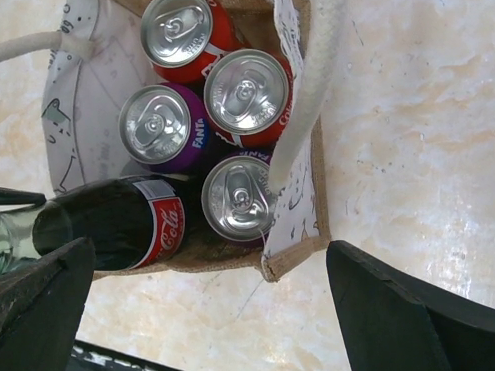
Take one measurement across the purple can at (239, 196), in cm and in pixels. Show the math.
Physical span ~ 5.9 cm
Edges: (239, 152), (239, 244)
Span in the image = 244 - 152 = 92 px
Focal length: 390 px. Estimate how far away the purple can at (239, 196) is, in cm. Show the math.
Distance = focal length * physical span / span in the image = 390 * 5.9 / 92 = 25.0 cm
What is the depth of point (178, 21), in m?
0.261
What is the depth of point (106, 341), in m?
0.419
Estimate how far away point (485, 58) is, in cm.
30.2
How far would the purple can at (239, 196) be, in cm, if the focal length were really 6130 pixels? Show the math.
Distance = focal length * physical span / span in the image = 6130 * 5.9 / 92 = 393.1 cm
